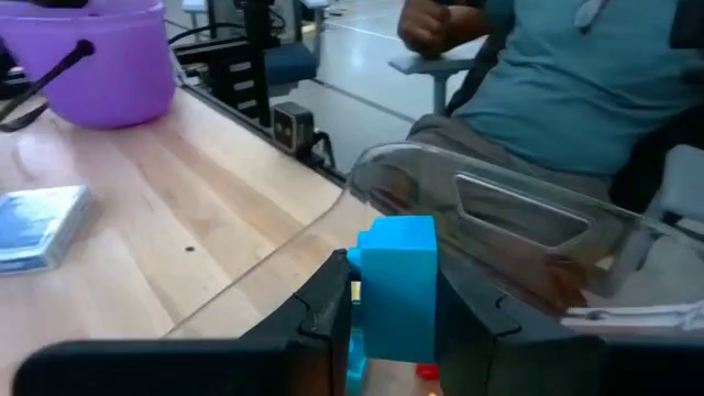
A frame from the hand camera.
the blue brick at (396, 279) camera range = 0.09 meters.
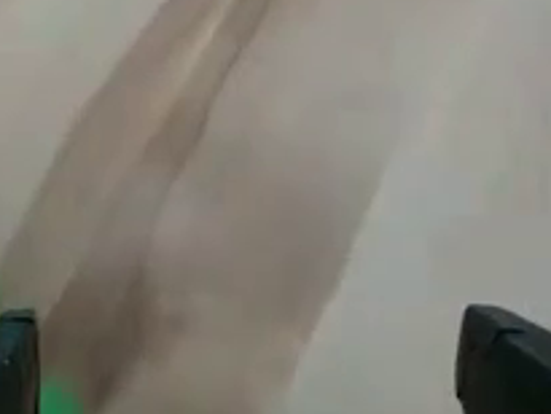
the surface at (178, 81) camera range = 0.19 meters.
